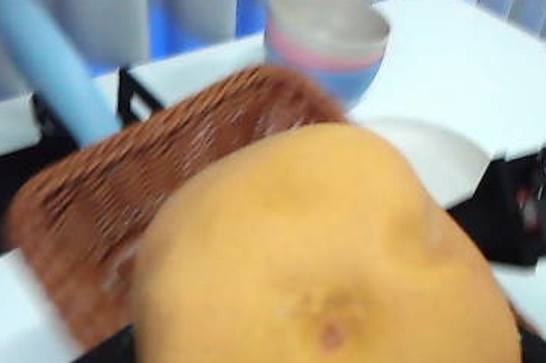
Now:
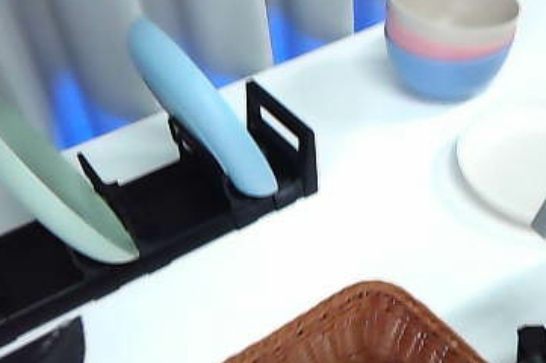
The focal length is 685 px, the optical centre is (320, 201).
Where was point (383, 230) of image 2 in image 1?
hidden
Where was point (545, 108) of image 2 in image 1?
[409, 124]
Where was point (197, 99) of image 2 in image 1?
[62, 74]
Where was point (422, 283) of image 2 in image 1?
hidden
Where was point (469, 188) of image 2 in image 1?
hidden
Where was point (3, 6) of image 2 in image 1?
out of view
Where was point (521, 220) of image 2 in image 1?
hidden
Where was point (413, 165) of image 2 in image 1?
hidden
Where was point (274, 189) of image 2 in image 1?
hidden
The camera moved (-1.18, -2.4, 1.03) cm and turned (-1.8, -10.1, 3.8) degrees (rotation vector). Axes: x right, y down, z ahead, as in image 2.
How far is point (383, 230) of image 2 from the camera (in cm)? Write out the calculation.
Same point in image 1: hidden, so can't triangulate
Estimated depth ~ 67.1 cm
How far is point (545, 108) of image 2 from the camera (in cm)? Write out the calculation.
Same point in image 1: (409, 124)
Lens distortion: small
Without the rotation = (409, 124) rotated by (1.8, 10.1, -3.8) degrees = (530, 89)
Parallax in y = 89 - 108 = -19 px
Pixels from centre = 89 - 201 = -112 px
Depth = (focal length * move down - pixels from centre * move ahead) / parallax = (685 * (-2.4) - (-112) * 1.03) / (-19) = (-1644 - (-115.36)) / (-19) = -1528.64 / (-19) = 80.5 cm
